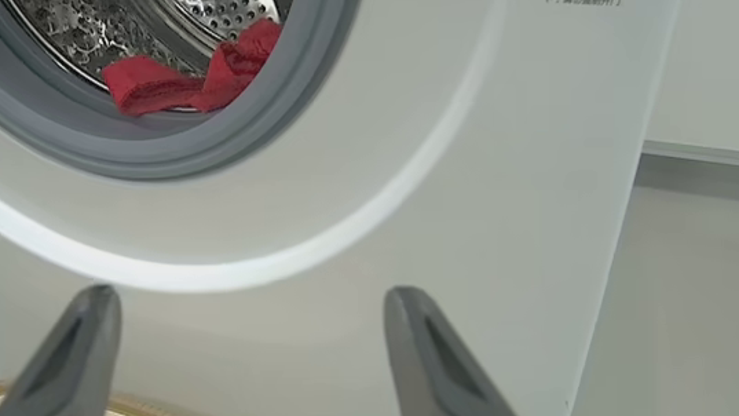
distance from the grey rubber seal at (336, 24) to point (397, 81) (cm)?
Just about 4.0 centimetres.
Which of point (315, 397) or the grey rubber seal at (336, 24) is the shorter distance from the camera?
The grey rubber seal at (336, 24) is the nearer one.
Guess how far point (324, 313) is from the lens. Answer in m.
It's 0.401 metres away.
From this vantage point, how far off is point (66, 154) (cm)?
40.8 centimetres.
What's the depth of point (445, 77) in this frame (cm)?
I'd estimate 32.7 centimetres.
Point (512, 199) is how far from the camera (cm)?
Point (512, 199) sits about 33.4 centimetres away.
